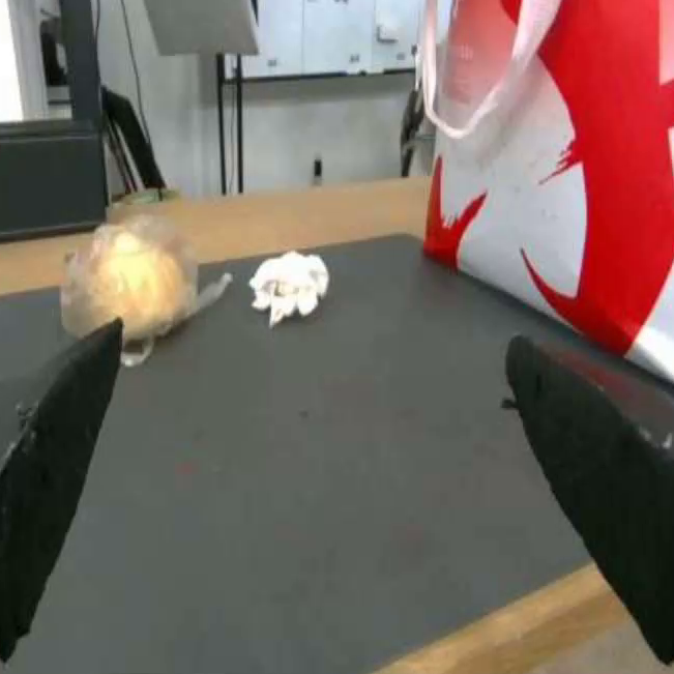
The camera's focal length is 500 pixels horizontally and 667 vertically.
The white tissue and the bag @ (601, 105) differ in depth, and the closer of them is the bag.
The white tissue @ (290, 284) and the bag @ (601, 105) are nine inches apart.
